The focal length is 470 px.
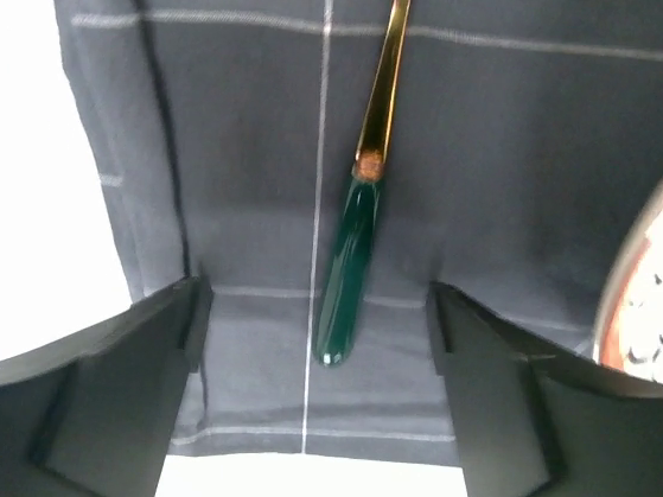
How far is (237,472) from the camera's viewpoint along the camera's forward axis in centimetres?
25.6

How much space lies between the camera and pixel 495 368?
94 mm

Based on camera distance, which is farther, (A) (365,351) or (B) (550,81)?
(A) (365,351)

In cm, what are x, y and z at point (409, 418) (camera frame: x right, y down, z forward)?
(3.5, 7.5, 20.8)

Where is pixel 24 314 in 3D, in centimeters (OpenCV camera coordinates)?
(-11.8, 2.5, 17.8)

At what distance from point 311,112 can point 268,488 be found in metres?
0.231

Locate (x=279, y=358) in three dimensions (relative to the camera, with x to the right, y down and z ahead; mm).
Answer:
(-21, 43, 185)

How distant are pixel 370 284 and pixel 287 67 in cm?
7.5

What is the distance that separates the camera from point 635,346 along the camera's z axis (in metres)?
0.136

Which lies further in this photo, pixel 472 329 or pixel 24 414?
pixel 472 329

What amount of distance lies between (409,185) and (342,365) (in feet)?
0.282

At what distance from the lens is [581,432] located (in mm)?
60

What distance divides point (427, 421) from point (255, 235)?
0.123 m

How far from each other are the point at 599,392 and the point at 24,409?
3.21 inches

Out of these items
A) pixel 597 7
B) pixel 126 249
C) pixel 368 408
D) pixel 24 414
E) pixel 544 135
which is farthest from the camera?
pixel 368 408

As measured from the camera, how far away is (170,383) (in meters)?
0.126

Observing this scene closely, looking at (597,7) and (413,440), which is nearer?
(597,7)

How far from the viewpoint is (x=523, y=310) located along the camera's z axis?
158 millimetres

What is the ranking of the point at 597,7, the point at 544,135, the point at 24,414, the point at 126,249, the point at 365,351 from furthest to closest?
the point at 365,351, the point at 126,249, the point at 544,135, the point at 597,7, the point at 24,414

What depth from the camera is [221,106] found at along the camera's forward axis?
116mm

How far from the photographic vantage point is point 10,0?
0.106 m

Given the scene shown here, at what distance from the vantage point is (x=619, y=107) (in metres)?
0.111

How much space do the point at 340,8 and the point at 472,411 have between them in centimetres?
9.6
